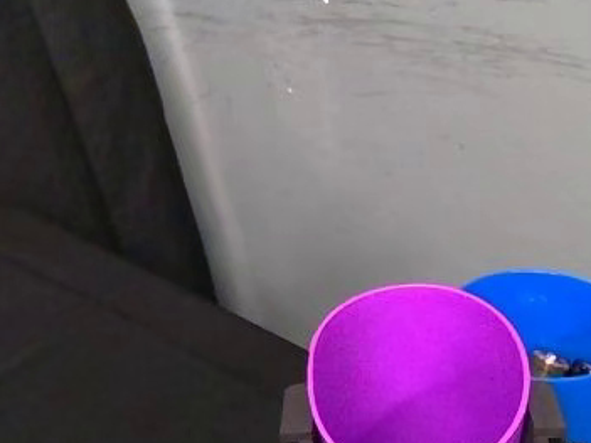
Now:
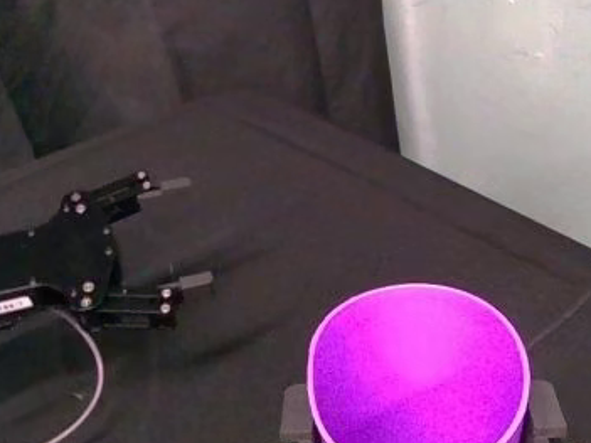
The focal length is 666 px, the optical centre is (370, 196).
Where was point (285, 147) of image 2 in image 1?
[32, 281]
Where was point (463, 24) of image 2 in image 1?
[249, 115]
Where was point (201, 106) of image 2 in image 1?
out of view
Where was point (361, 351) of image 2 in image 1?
moved
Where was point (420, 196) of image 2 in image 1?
[178, 331]
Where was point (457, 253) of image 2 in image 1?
[209, 404]
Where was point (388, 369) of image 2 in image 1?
moved
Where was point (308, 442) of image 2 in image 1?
on the gripper
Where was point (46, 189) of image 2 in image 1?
out of view
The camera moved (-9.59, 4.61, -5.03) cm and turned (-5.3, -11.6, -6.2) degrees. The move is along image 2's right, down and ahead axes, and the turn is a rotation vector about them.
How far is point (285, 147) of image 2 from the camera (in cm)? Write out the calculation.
Match in image 1: (32, 281)
Lens distortion: small
Without the rotation = (32, 281) rotated by (5.3, 11.6, 6.2) degrees = (185, 188)
Parallax in x = 185 - 285 = -100 px
Pixels from centre = 185 - 370 = -185 px
Depth = (focal length × move right - pixels from centre × move ahead) / parallax = (666 × (-9.59) - (-185) × (-5.03)) / (-100) = (-6386.94 - 930.55) / (-100) = -7317.49 / (-100) = 73.2 cm
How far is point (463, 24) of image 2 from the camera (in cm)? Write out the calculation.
Match in image 1: (249, 115)
Lens distortion: small
Without the rotation = (249, 115) rotated by (5.3, 11.6, 6.2) degrees = (397, 48)
Parallax in x = 397 - 463 = -66 px
Pixels from centre = 397 - 370 = 27 px
Depth = (focal length × move right - pixels from centre × move ahead) / parallax = (666 × (-9.59) - 27 × (-5.03)) / (-66) = (-6386.94 - (-135.81)) / (-66) = -6251.13 / (-66) = 94.7 cm
